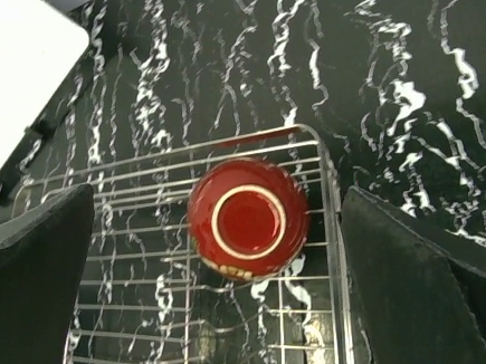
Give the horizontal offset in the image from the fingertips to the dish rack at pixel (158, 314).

The left-right offset of the dish rack with respect to the end effector is 2.7 in left.

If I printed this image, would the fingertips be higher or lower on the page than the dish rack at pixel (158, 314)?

In the image, the fingertips appear higher than the dish rack at pixel (158, 314).

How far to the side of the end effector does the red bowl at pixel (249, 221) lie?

The lateral shift required before the jaws line up with the red bowl at pixel (249, 221) is 1.1 in right.

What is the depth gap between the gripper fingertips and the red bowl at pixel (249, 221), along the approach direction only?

Projected onto the approach axis, the distance from the fingertips to the red bowl at pixel (249, 221) comes to 3.8 in.

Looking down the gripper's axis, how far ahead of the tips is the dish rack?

Along the tool axis, the dish rack sits beyond the tool tip by 3.7 in.

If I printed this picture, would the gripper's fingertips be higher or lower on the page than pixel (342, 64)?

The gripper's fingertips are lower in the picture.

